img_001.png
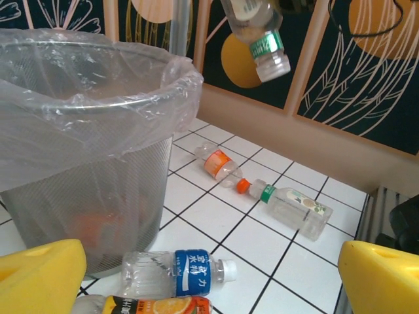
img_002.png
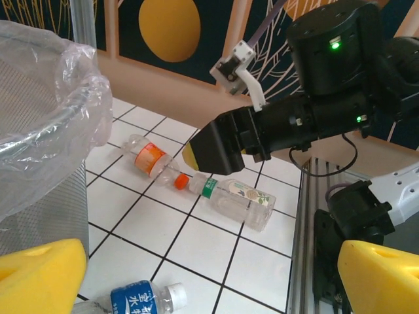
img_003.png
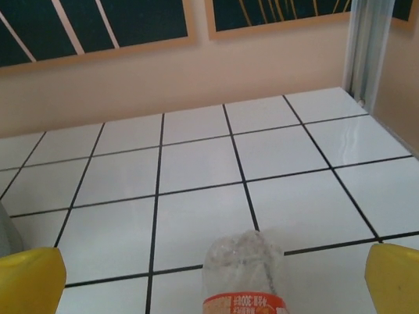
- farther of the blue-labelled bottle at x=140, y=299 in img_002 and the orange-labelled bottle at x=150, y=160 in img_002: orange-labelled bottle
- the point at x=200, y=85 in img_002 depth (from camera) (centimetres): 73
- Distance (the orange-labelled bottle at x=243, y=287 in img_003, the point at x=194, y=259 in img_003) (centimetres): 9
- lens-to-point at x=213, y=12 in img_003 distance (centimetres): 44
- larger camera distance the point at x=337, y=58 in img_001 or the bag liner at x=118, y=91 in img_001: point at x=337, y=58 in img_001
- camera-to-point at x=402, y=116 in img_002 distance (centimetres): 24
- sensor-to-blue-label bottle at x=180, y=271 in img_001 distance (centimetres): 34
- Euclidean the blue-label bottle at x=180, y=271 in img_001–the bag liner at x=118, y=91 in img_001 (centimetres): 30
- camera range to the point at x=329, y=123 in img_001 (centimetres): 72
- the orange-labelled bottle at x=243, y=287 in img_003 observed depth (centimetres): 19
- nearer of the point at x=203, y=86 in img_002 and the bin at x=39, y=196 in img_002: bin at x=39, y=196 in img_002
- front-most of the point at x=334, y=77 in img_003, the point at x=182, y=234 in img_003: point at x=182, y=234 in img_003
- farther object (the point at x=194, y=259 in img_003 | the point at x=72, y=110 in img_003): point at x=72, y=110 in img_003
